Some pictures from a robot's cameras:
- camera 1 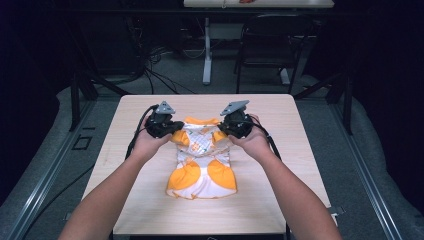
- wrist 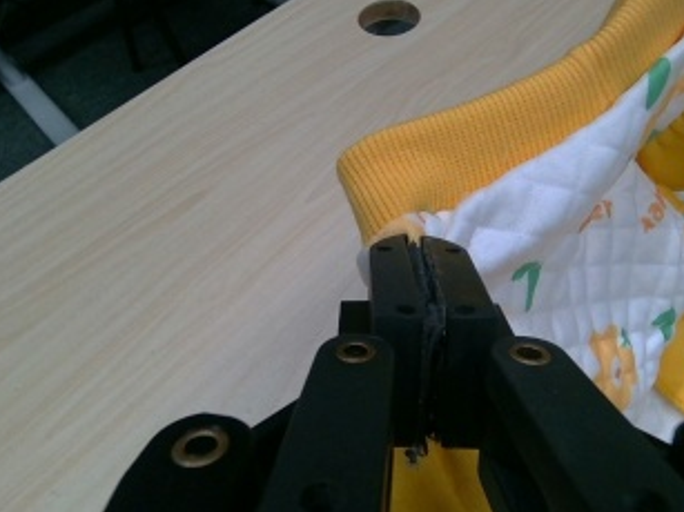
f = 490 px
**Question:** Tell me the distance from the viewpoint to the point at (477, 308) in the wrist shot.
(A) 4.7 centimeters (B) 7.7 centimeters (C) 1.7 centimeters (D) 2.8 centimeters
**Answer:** (B) 7.7 centimeters

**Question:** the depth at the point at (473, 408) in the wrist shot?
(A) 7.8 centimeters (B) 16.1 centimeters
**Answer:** (A) 7.8 centimeters

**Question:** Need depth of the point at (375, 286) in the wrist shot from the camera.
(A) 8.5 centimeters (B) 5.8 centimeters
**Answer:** (A) 8.5 centimeters

